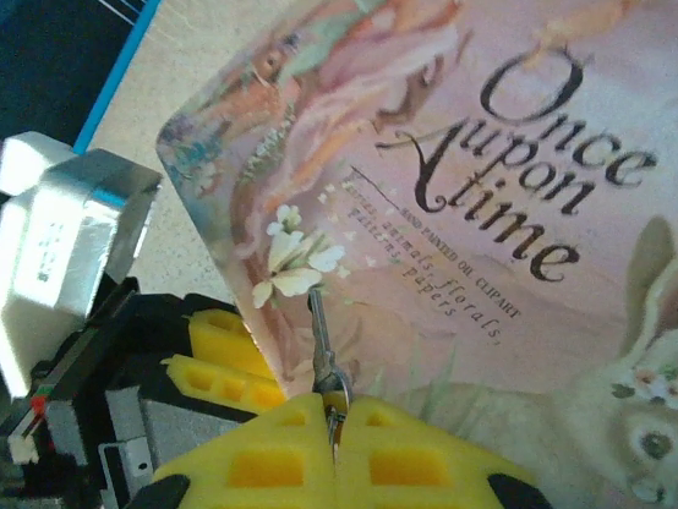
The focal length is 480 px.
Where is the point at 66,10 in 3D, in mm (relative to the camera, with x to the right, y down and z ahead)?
(-353, -316, 601)

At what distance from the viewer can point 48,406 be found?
133 millimetres

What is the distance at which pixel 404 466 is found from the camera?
7.3cm

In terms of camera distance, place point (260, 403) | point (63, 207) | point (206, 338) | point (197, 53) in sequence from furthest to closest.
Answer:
point (197, 53) → point (206, 338) → point (260, 403) → point (63, 207)

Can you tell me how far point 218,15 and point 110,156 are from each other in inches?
15.85

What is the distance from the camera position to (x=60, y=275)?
136 mm

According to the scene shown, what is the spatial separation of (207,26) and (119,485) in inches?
18.48

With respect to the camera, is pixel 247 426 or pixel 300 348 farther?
pixel 300 348

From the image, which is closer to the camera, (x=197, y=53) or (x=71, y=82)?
(x=197, y=53)

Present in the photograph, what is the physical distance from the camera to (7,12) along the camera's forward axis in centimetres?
56.0

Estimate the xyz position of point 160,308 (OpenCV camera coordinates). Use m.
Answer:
(-0.068, 0.021, 0.183)

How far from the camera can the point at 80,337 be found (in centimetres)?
16.4

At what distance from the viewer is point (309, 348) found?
0.500ft

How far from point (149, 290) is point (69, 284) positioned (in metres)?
0.26

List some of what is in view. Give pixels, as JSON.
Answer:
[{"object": "thin silvery key", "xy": [321, 344]}]

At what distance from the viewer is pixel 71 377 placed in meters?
0.14

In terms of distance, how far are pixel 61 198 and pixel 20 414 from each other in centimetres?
6.6

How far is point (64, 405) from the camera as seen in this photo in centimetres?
13.3
